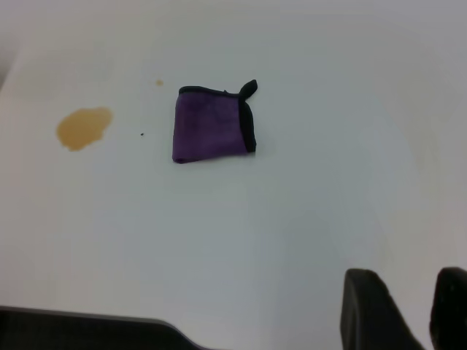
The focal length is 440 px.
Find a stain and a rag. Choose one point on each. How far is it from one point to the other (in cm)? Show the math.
Stain: at (85, 126), depth ≈ 60.1 cm
Rag: at (212, 128), depth ≈ 57.3 cm
Gap across the image ≈ 17.3 cm
Depth gap = 60.1 - 57.3 = 2.8 cm
Distance = √(gap across the image² + depth gap²) = √(17.3² + 2.8²) = 17.5 cm
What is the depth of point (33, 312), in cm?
47.8
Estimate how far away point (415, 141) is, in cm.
57.2
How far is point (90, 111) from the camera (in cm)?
61.4
